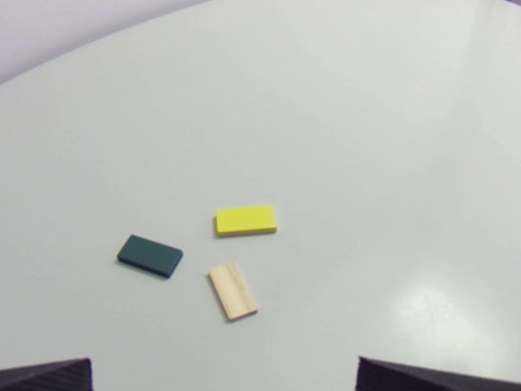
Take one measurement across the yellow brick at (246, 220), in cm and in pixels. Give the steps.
Real span ~ 4.3 cm
Opposite edges: (214, 223), (275, 219)
Apparent span = sqrt((275 - 214)**2 + (223 - 219)**2) = 61 px
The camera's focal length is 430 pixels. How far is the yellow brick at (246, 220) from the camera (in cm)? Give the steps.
Distance from the camera = focal length * real span / apparent span = 430 * 4.3 / 61 = 30.3 cm
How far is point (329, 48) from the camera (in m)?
0.470
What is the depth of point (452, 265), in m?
0.276
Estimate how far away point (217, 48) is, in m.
0.478
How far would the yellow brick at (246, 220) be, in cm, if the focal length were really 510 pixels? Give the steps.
Distance from the camera = focal length * real span / apparent span = 510 * 4.3 / 61 = 36.0 cm
